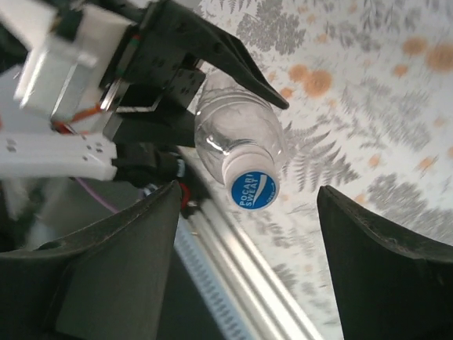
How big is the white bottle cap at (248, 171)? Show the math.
Real size ≈ 3.8 cm
Edges: (241, 146), (259, 208)
Apparent size = √((259 − 241)² + (208 − 146)²) = 65 px
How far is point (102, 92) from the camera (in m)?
0.214
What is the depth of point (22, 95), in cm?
15.4
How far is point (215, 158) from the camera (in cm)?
20.2
